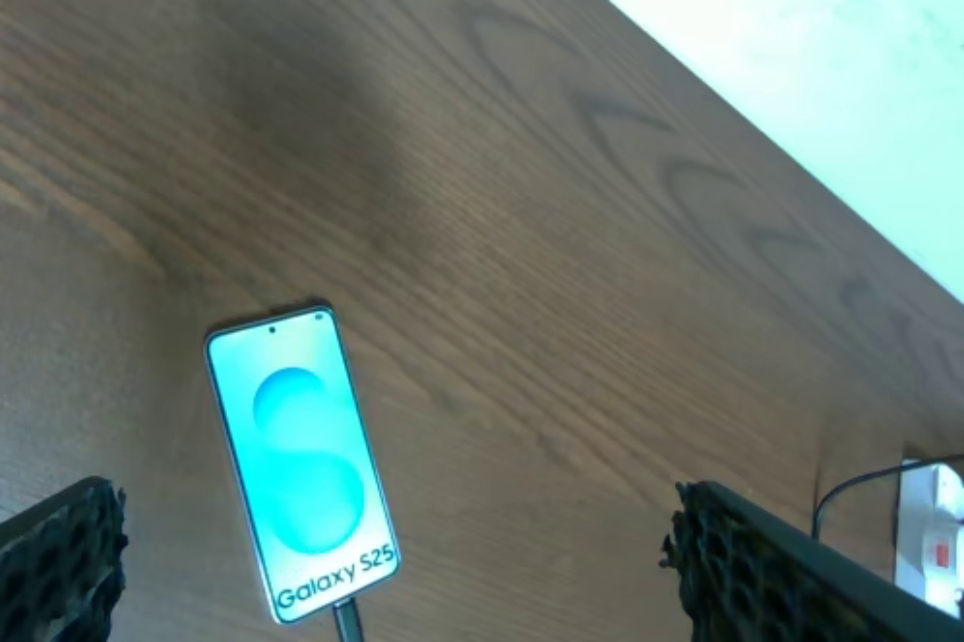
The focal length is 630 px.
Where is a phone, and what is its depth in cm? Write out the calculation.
Pixel: (299, 441)
Edges: (265, 318), (340, 600)
Size in pixels = √((340 − 265)² + (600 − 318)²) = 292 px
True size ≈ 14.6 cm
Distance = focal length × true size ÷ size in pixels = 630 × 14.6 ÷ 292 = 31.5 cm
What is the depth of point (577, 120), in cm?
45.5
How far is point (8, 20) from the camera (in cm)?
29.4
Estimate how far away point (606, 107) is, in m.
0.47
